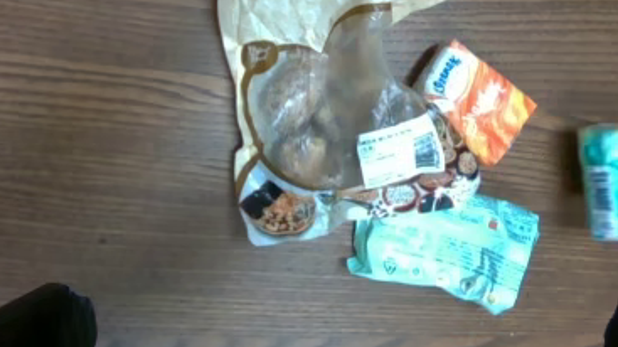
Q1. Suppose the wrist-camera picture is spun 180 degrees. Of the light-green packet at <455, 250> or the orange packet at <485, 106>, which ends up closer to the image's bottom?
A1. The orange packet.

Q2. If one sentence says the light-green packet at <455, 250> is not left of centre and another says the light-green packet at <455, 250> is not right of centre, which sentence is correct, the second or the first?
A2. The first.

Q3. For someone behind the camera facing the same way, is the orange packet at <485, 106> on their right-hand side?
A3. Yes.

